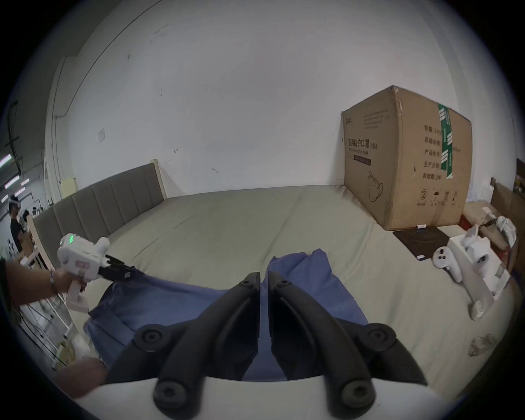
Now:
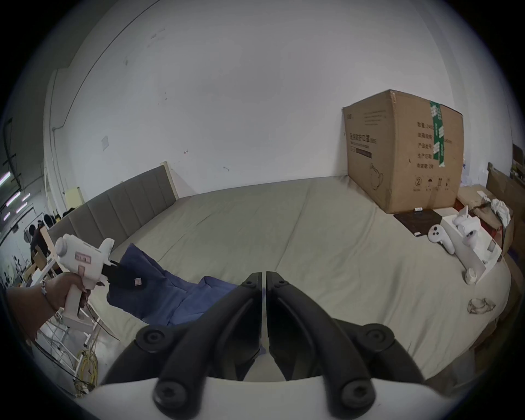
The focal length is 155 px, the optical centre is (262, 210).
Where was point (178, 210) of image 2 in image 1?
[163, 210]
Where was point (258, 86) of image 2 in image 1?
[253, 85]
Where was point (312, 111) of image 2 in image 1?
[309, 113]
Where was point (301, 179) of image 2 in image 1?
[293, 186]
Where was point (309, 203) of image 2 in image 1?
[297, 212]
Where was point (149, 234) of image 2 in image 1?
[129, 233]
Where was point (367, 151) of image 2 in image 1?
[366, 158]
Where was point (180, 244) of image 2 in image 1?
[152, 247]
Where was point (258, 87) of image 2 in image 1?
[254, 86]
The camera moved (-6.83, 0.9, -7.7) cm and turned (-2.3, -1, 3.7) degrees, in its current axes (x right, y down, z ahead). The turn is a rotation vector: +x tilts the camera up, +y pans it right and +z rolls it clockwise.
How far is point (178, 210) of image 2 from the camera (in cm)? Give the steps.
Same point in image 1: (163, 210)
Lens distortion: too large to triangulate
Estimated depth ≈ 103.0 cm
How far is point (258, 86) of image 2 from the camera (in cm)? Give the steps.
Same point in image 1: (253, 85)
Lens distortion: too large to triangulate
Estimated depth ≈ 86.2 cm
